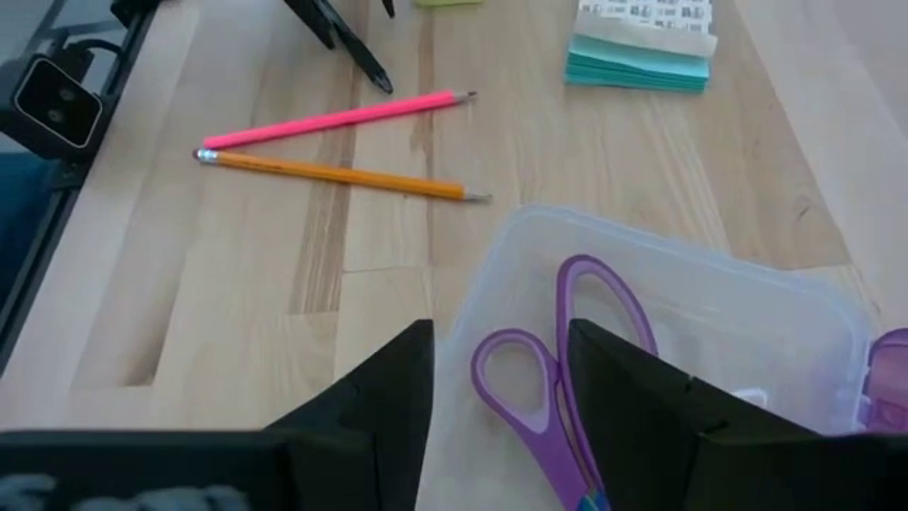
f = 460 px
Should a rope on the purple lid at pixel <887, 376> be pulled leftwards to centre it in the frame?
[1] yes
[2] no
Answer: [1] yes
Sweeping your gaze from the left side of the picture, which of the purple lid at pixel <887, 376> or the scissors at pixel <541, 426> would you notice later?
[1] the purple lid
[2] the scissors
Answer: [1] the purple lid
